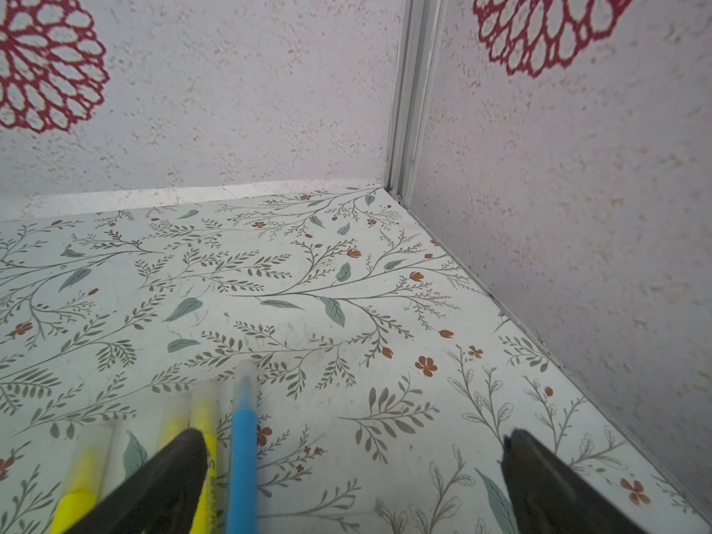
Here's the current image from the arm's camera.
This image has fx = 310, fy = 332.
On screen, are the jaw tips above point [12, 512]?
Yes.
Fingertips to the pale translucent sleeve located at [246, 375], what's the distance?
141 mm.
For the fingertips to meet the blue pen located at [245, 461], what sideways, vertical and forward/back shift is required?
The move is 63 mm to the left, 76 mm down and 47 mm forward.
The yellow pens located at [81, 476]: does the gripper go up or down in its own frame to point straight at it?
To aim directly at the yellow pens located at [81, 476], the end effector must shift, in its own frame, down.
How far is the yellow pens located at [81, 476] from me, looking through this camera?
It's 165 mm away.
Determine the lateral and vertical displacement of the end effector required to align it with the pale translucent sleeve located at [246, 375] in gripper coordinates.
To line the gripper up with the pale translucent sleeve located at [246, 375] in its own frame, it should move 77 mm to the left and 66 mm down.
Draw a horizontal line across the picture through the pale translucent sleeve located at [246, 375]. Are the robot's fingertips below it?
Yes.
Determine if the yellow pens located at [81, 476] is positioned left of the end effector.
Yes
